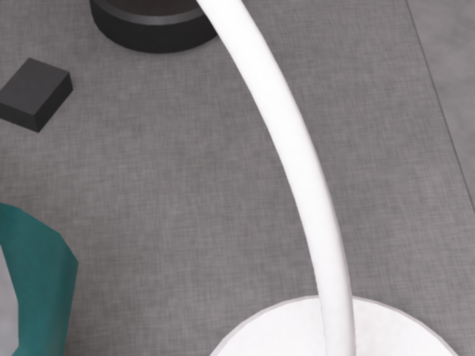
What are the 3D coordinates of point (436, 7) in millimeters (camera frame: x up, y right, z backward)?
(325, 380, -1812)

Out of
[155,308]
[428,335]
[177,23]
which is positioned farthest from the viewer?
[177,23]

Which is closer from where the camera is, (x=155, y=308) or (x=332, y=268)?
(x=332, y=268)

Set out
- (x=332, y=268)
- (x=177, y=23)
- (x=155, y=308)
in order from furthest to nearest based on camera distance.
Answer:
(x=177, y=23) → (x=155, y=308) → (x=332, y=268)

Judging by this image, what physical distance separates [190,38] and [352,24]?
0.12m

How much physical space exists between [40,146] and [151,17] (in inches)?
4.53

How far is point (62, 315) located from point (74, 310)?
162mm

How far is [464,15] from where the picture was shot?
179.8cm

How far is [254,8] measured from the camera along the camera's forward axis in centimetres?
69.7

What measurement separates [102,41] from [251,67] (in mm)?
352

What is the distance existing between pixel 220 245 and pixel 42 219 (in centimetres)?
11.1

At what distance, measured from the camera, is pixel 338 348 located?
417mm

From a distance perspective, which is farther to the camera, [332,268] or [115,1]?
[115,1]

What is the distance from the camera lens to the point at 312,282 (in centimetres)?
55.2

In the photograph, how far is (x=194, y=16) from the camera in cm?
64.6

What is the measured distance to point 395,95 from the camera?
2.105 feet

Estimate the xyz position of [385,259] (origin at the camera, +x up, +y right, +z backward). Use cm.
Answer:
(-4.8, 8.7, -56.0)

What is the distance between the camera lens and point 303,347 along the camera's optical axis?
506 millimetres

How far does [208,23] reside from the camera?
0.66m

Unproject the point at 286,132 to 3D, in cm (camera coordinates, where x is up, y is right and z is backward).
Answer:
(1.7, 1.8, -35.2)

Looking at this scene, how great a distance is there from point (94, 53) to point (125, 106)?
0.06 metres

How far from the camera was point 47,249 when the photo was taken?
14.95 inches
